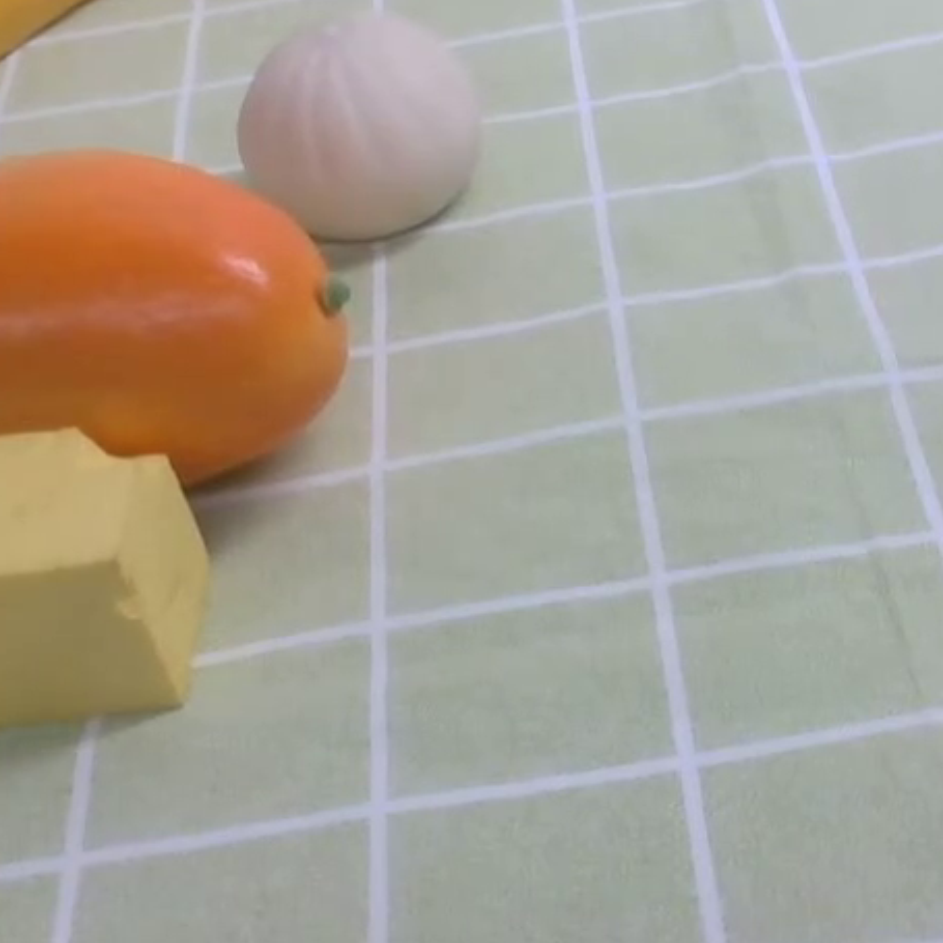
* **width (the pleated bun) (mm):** 53
